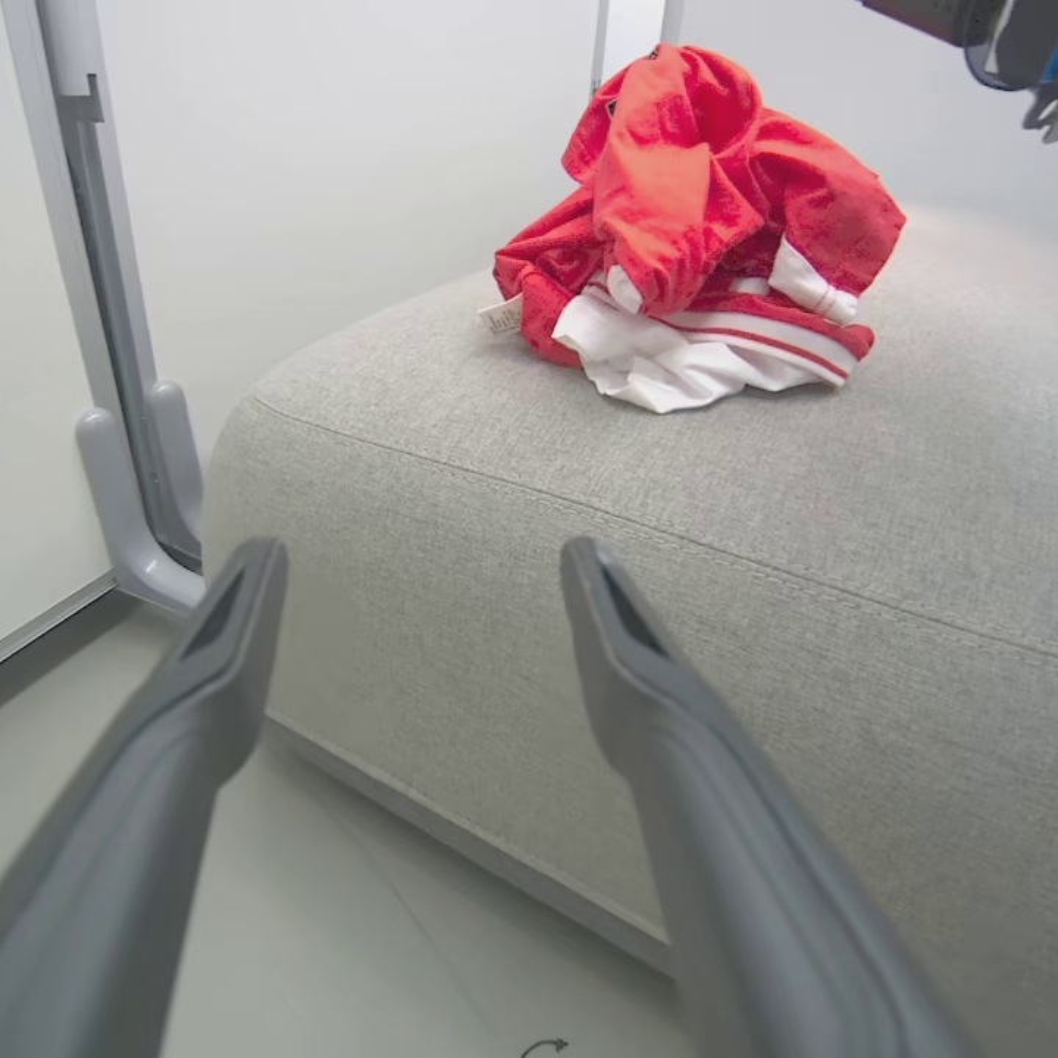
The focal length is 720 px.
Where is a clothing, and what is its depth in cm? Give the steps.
Position in the image: (710, 219)
Edges: (623, 401), (794, 118)
Size in the image = sqrt((794 - 623)^2 + (401 - 118)^2) = 331 px
Real size: about 16.3 cm
Distance from the camera = focal length * real size / size in the image = 720 * 16.3 / 331 = 35.5 cm
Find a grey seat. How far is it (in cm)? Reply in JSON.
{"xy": [829, 516], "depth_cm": 29.1}
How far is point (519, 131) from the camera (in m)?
1.142
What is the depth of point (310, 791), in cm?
57.6
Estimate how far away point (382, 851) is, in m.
0.532
